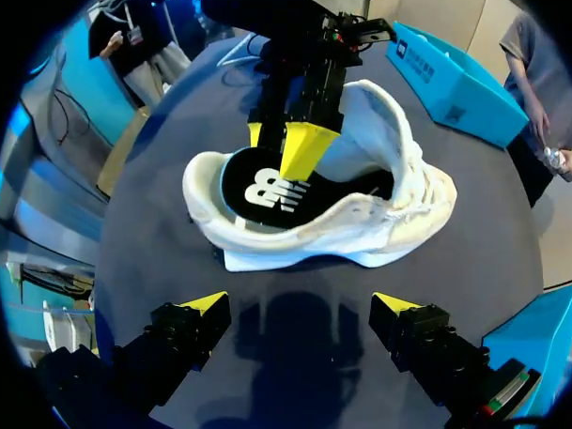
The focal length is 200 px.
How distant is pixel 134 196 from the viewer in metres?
0.27

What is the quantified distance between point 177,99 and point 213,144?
0.780 feet

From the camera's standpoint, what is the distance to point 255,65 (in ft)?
1.31

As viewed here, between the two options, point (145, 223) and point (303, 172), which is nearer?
point (303, 172)

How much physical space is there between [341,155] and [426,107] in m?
0.34

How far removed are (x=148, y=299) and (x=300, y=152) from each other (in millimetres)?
260

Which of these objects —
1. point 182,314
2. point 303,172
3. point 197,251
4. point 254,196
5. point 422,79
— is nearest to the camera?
point 182,314

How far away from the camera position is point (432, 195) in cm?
15.1

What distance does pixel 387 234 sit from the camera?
0.16 metres

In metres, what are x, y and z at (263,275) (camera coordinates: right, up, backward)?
(-0.025, -0.066, -0.206)

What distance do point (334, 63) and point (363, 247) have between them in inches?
5.60

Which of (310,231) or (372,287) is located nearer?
(310,231)

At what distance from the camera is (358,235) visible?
0.14 meters

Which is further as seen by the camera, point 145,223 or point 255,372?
point 145,223

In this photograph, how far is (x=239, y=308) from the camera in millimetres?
194

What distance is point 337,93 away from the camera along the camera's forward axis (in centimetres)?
9.9

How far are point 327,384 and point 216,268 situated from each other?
0.18 metres

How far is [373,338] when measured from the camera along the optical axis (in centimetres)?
16.8

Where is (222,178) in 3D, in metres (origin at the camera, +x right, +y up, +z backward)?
(-0.045, 0.025, -0.134)

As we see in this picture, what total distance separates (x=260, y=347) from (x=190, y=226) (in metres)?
0.17

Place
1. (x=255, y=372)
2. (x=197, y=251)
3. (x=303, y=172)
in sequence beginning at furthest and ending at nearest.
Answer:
(x=197, y=251) > (x=255, y=372) > (x=303, y=172)

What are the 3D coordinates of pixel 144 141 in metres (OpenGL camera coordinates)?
(-0.304, 0.158, -0.320)

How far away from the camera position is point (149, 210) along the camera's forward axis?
0.25 metres
